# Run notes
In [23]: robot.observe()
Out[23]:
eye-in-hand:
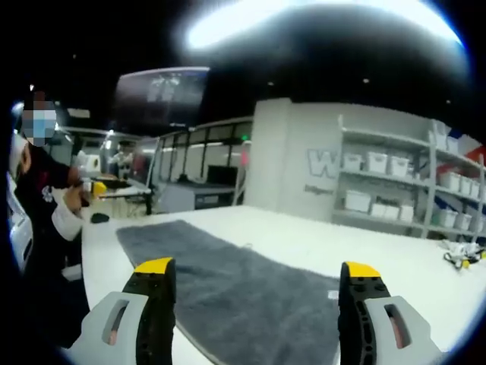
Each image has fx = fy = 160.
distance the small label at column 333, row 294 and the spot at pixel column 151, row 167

Somewhere around 814mm.

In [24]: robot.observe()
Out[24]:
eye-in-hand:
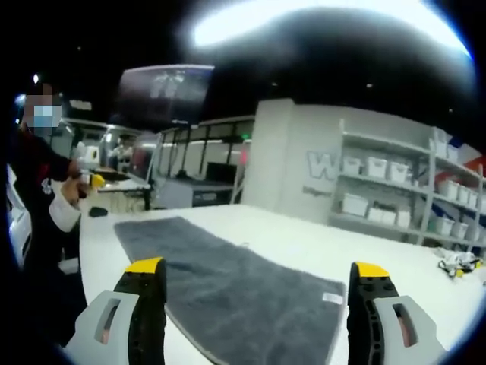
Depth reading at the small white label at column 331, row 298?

Looks like 280mm.

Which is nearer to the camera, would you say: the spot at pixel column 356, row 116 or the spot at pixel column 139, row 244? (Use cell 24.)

Closer: the spot at pixel column 139, row 244

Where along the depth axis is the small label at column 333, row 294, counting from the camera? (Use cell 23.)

I'd estimate 283mm.

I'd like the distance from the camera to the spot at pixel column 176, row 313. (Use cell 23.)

190mm, roughly.

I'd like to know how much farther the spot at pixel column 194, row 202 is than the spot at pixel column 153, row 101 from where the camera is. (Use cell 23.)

It's 1683mm farther away.

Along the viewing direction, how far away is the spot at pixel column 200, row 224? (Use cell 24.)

It's about 691mm away.

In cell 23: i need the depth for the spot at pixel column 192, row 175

Maybe 4822mm.

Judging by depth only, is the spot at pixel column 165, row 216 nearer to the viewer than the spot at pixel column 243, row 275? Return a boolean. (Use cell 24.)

false

